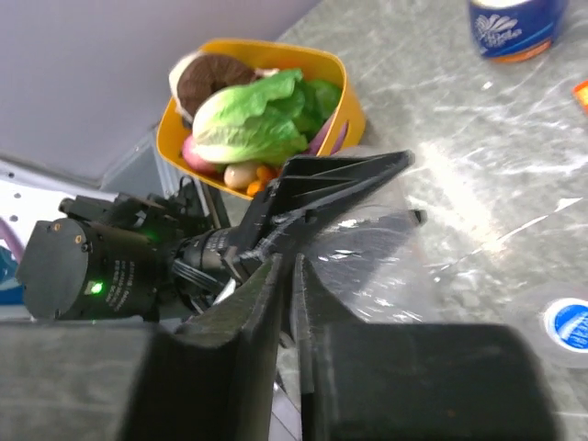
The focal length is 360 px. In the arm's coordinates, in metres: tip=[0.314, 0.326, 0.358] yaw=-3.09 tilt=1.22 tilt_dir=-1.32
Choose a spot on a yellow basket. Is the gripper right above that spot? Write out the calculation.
Yellow basket: at (319, 64)
Spot straight below the gripper: (433, 307)
Offset right in the image ≈ -0.096 m
Offset up in the image ≈ 0.310 m
Image right, in the arm's axes = (cos(yaw), sin(yaw)) = (cos(-3.09), sin(-3.09)) = (-0.999, -0.052)
Image up, in the arm's axes = (-sin(yaw), cos(yaw)) = (0.052, -0.999)
Move = offset right × image right + offset up × image up = -0.096 × (-0.999, -0.052) + 0.310 × (0.052, -0.999) = (0.112, -0.305) m
Target = tip + move = (0.314, 0.326) + (0.112, -0.305) = (0.426, 0.021) m
Distance to move = √(0.112² + (-0.305)²) = 0.325 m
Lined up (within 0.02 m)? 0.325 ≥ 0.02, so no
